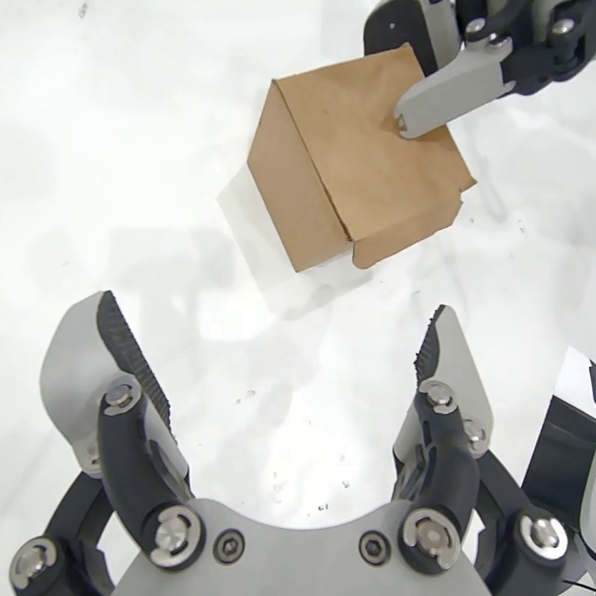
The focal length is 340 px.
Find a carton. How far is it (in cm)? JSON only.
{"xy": [355, 159], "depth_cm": 15.8}
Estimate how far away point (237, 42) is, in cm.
22.9
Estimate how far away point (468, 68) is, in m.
0.145
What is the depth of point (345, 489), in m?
0.228
